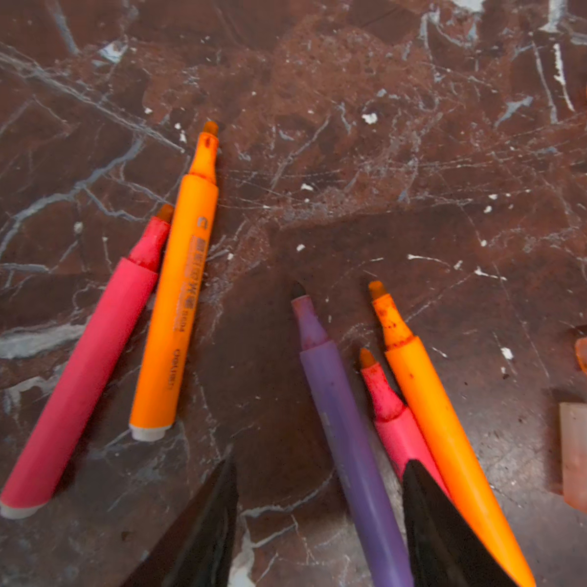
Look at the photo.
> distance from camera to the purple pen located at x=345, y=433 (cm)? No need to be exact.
Approx. 12 cm
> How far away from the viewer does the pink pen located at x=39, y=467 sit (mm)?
Approx. 123 mm
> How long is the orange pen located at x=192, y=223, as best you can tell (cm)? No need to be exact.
Approx. 13 cm
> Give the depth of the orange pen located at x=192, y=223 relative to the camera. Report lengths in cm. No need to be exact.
Approx. 13 cm
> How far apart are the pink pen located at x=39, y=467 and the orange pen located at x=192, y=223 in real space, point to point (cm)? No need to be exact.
Approx. 10 cm
